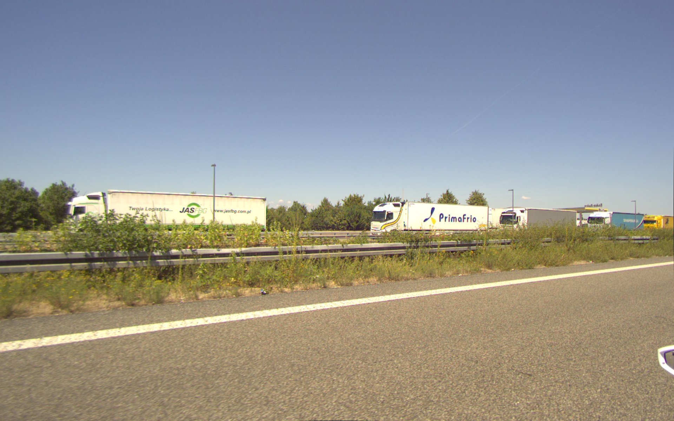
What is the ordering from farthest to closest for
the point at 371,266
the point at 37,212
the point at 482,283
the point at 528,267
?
the point at 37,212 > the point at 528,267 > the point at 371,266 > the point at 482,283

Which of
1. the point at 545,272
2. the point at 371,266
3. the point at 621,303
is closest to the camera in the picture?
the point at 621,303

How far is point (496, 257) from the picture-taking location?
33.3ft

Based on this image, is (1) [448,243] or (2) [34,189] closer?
(1) [448,243]

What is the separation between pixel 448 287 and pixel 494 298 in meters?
1.02

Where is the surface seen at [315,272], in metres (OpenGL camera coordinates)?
(-0.52, -1.24, -7.45)

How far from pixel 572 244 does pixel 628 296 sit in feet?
25.9

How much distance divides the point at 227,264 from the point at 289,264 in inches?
50.4

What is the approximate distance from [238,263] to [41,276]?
124 inches

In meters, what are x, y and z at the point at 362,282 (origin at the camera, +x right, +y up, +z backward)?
(0.49, -1.42, -7.39)

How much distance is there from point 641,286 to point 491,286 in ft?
11.5

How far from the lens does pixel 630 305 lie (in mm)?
6021

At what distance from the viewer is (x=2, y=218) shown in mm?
32021

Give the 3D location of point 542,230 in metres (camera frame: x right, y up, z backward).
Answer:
(7.82, -0.64, -13.34)

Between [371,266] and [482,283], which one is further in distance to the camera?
[371,266]

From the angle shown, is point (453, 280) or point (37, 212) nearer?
point (453, 280)

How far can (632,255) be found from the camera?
1396 centimetres

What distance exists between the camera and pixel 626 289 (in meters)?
7.29

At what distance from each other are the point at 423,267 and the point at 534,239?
252 inches

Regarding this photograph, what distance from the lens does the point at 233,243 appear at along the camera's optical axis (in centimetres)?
768

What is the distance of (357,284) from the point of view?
24.1ft

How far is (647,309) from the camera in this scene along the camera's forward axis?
18.6 feet

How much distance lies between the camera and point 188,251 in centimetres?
685
